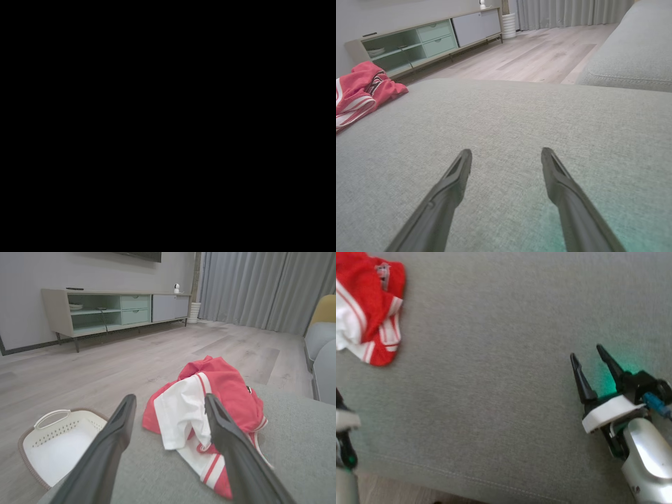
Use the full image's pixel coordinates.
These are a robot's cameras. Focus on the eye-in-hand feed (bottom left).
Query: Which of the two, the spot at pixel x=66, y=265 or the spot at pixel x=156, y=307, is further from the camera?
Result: spot at pixel x=156, y=307
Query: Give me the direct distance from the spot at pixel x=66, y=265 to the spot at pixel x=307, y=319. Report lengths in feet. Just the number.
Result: 11.6
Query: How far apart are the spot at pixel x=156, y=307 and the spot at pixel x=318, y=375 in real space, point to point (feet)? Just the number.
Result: 5.9
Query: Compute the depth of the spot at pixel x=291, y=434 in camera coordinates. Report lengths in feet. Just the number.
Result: 0.8
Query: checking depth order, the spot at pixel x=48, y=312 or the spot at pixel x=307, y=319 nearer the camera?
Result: spot at pixel x=48, y=312
